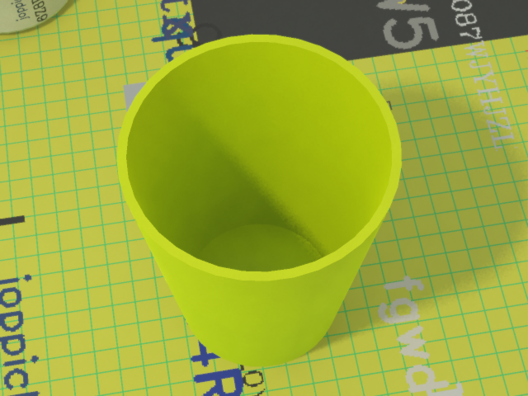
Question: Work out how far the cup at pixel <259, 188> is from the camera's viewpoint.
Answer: The cup at pixel <259, 188> sits about 456 millimeters away.

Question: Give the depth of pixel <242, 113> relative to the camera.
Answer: Roughly 417 millimeters from the viewpoint.

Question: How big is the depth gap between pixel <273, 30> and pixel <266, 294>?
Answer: Around 165 millimeters, I think.

